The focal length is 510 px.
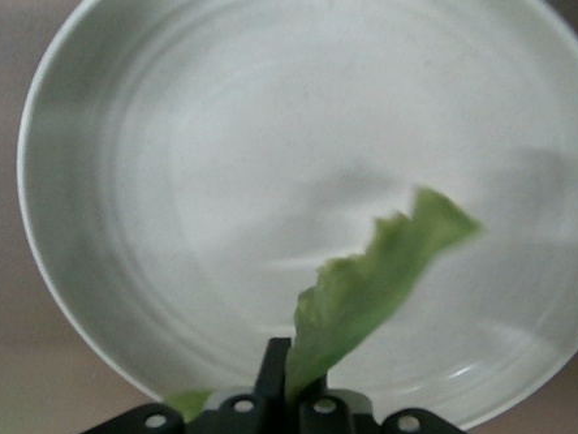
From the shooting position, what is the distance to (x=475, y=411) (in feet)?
0.620

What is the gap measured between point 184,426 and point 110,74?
108 millimetres

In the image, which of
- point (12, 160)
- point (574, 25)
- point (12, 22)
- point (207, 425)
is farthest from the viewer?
point (12, 160)

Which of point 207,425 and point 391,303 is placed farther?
point 391,303

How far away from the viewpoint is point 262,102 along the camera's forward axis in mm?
164

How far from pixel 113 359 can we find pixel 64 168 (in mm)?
76

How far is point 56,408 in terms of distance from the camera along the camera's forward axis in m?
0.268

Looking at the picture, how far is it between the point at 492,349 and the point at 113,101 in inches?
6.28

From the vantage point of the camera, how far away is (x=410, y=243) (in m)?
0.155

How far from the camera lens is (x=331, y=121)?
163mm

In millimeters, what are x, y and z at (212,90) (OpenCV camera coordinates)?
(-25, -41, 165)

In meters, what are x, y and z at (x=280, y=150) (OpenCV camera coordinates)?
(-0.003, -0.023, 0.172)

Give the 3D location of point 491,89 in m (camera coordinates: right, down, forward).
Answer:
(0.061, -0.038, 0.146)

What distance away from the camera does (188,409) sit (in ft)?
0.573

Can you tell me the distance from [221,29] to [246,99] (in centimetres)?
2.3

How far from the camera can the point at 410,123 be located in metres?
0.158

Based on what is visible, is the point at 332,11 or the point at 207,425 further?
the point at 332,11

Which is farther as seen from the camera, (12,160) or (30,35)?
(12,160)

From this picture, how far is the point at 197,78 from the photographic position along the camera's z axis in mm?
164

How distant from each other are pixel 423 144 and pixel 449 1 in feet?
0.147

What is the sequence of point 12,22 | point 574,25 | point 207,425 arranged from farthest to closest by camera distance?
1. point 12,22
2. point 574,25
3. point 207,425

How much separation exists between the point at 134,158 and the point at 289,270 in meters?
0.069

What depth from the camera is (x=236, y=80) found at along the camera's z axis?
0.162m
